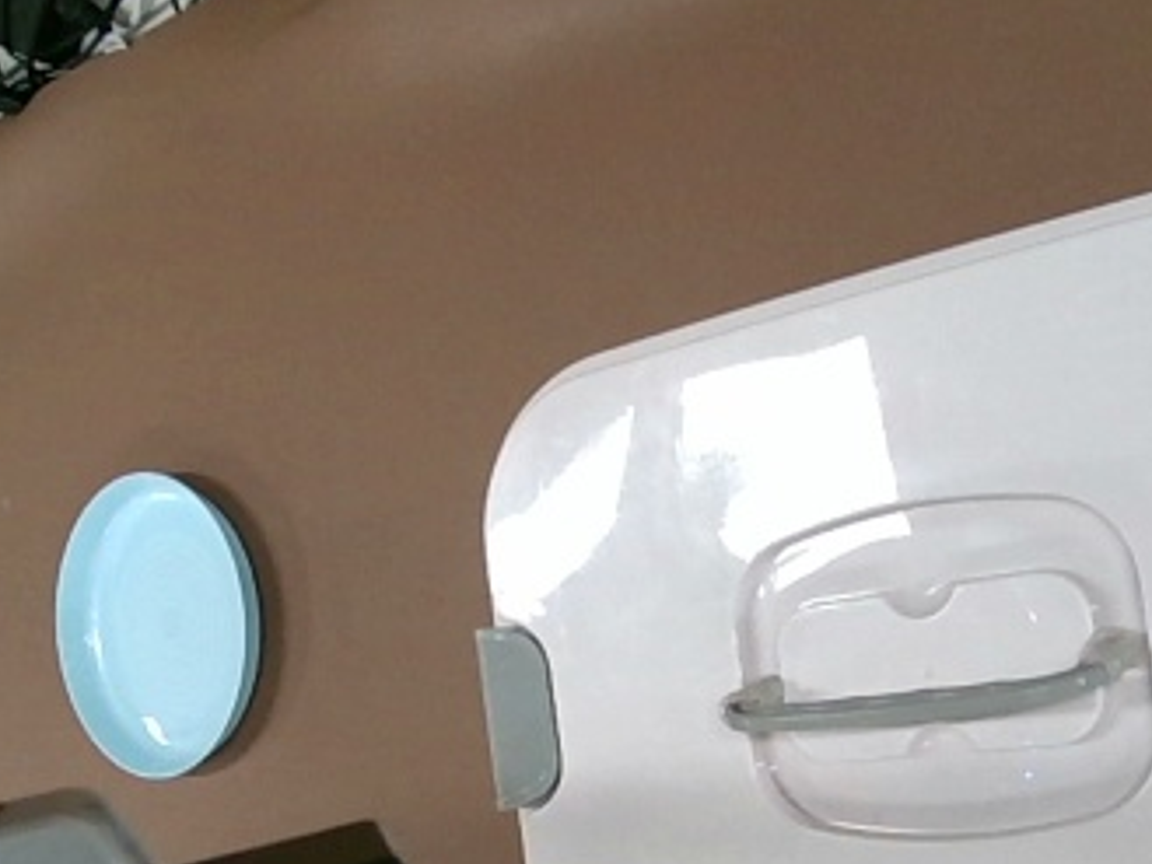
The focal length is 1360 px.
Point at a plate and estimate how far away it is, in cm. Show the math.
Location: (152, 582)
Edges: (159, 473), (159, 778)
Span in pixels = 778 - 473 = 305 px
Actual span ~ 18.3 cm
Depth = focal length * actual span / span in pixels = 1360 * 18.3 / 305 = 81.6 cm
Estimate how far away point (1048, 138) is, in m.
0.518
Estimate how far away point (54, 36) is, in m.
0.863
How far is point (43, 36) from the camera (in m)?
0.862
